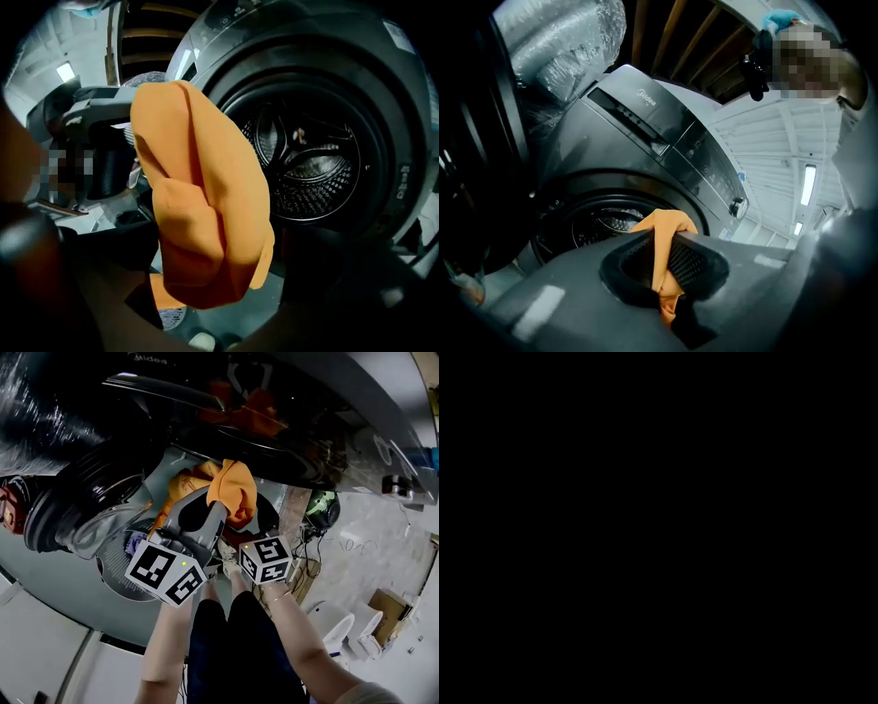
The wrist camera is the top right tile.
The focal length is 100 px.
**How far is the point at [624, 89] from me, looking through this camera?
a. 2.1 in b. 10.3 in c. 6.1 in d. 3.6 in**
c. 6.1 in

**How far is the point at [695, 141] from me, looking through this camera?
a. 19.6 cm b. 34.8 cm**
a. 19.6 cm

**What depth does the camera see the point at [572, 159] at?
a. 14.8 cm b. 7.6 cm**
a. 14.8 cm

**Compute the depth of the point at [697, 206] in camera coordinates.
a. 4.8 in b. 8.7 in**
b. 8.7 in

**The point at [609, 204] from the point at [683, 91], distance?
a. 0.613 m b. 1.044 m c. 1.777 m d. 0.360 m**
c. 1.777 m

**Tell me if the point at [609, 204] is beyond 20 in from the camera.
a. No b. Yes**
a. No

